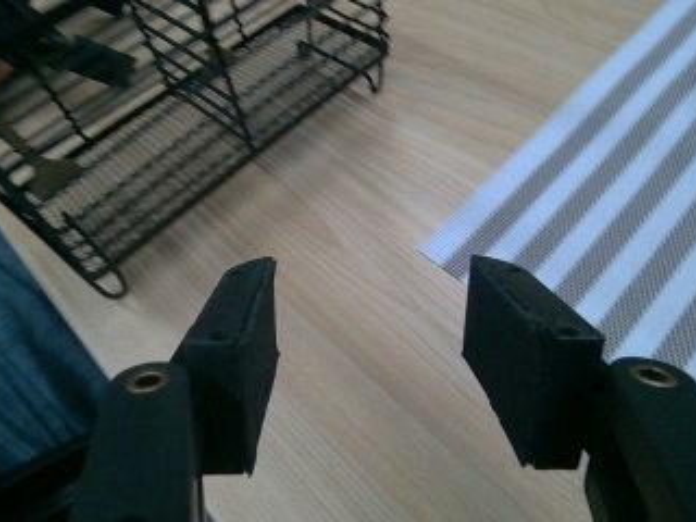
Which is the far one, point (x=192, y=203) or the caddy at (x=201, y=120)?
The caddy at (x=201, y=120)
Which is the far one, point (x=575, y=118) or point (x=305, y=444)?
Point (x=575, y=118)
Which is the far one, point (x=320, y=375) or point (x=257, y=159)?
Point (x=257, y=159)
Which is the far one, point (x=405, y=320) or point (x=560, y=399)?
Point (x=405, y=320)
